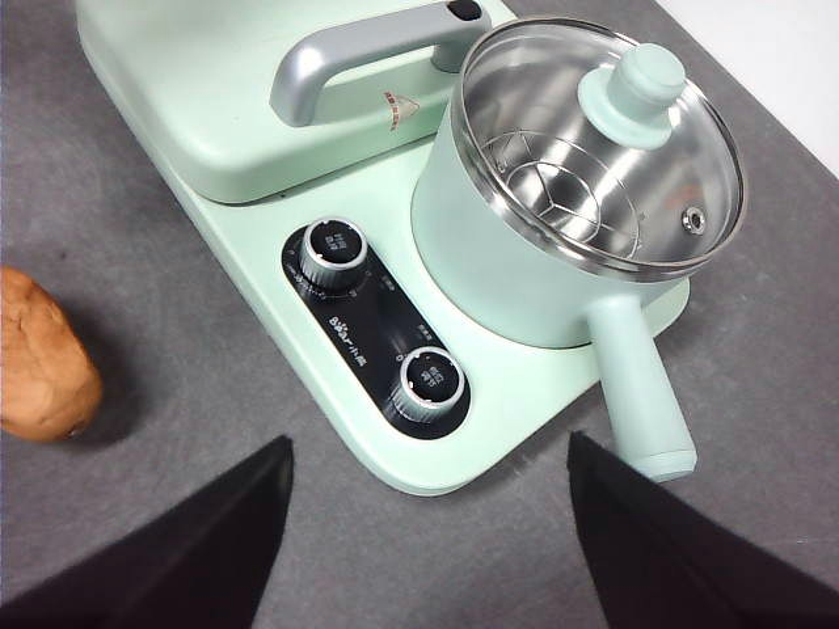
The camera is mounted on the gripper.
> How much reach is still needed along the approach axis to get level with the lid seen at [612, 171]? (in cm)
23.5
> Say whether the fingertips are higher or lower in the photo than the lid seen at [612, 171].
lower
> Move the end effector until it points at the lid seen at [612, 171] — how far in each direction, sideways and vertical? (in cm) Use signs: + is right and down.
(10.2, -2.6)
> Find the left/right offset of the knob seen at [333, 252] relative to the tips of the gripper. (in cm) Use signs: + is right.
-5.0
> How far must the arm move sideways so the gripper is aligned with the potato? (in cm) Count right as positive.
-16.9
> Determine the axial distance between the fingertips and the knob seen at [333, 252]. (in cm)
18.8
